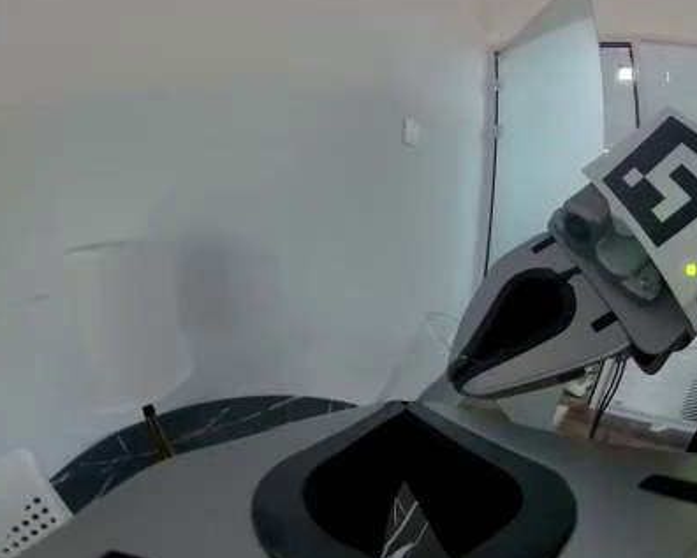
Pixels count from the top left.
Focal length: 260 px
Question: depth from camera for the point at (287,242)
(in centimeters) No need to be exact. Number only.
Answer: 67

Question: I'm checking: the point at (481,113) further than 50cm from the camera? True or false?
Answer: True

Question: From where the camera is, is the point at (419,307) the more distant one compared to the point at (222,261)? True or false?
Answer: True

